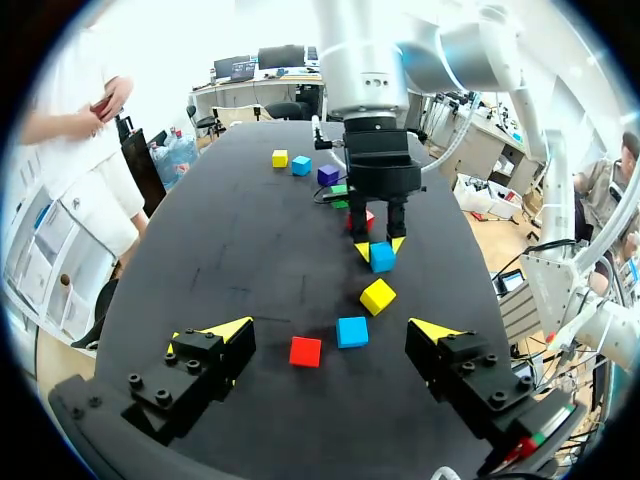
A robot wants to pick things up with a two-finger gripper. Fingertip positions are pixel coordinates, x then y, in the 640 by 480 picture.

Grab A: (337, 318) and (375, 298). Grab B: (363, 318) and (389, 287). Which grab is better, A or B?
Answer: B

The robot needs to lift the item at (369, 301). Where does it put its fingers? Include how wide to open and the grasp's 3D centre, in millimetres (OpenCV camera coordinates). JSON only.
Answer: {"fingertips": [[361, 281], [390, 320]], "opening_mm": 66, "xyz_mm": [60, 73, 264]}

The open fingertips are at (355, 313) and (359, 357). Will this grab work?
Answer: Yes

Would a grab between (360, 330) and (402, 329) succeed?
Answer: No

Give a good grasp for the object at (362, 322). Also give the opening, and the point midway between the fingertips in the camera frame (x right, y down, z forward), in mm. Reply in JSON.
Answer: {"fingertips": [[326, 336], [371, 334]], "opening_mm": 55, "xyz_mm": [23, 108, 233]}

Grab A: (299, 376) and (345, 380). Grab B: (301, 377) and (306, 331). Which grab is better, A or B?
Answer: B

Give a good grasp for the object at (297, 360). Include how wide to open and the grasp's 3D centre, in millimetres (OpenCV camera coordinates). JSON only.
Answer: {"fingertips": [[283, 351], [328, 356]], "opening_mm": 52, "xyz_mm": [-27, 125, 216]}

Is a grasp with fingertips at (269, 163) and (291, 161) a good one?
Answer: Yes

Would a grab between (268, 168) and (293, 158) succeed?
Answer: Yes

